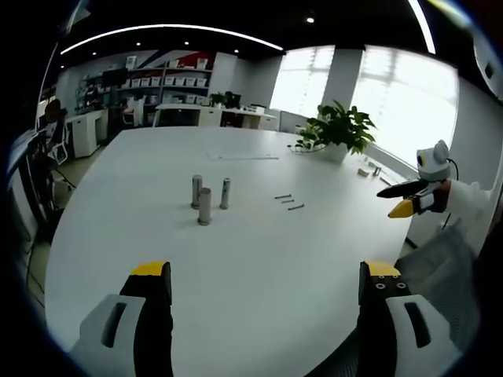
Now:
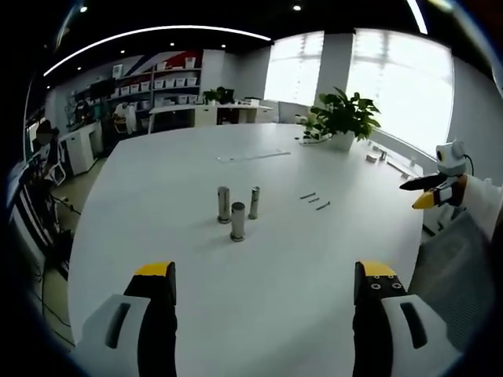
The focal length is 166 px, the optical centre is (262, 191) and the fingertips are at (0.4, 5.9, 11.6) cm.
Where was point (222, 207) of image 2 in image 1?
[195, 194]
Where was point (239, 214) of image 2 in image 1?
[205, 199]
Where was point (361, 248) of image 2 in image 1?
[332, 249]
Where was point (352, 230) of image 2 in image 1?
[325, 233]
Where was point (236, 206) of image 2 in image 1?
[202, 191]
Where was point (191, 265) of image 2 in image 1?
[157, 239]
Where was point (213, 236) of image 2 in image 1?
[182, 218]
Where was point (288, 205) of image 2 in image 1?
[260, 202]
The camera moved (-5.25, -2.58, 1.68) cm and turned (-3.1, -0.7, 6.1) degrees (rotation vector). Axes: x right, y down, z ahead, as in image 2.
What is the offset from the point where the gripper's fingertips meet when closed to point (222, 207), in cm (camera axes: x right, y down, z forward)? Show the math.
Same point in image 1: (195, 194)
Lens distortion: too large to triangulate
Depth by eye ≈ 27.5 cm
Right of the camera ≈ -6.7 cm
Down from the camera ≈ 2.8 cm
From the fingertips = (right, down, depth) − fingertips = (-6.7, 2.8, 27.5) − (0.4, 5.9, 11.6) = (-7.1, -3.1, 15.9) cm
Between the fingers? no
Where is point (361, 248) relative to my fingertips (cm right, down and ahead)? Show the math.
Same point in image 1: (332, 249)
Lens distortion: too large to triangulate
Depth by eye ≈ 26.3 cm
Right of the camera ≈ 18.9 cm
Down from the camera ≈ 10.9 cm
From the fingertips = (right, down, depth) − fingertips = (18.9, 10.9, 26.3) − (0.4, 5.9, 11.6) = (18.5, 5.0, 14.7) cm
Between the fingers? no
